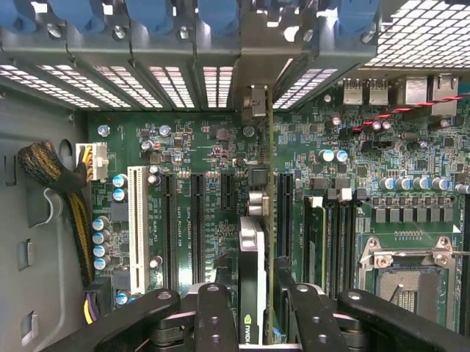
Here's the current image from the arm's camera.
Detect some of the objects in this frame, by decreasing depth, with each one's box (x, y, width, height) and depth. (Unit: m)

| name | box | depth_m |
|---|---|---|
| green motherboard | [89, 104, 381, 226] | 0.212 |
| black braided power cable | [18, 141, 76, 146] | 0.132 |

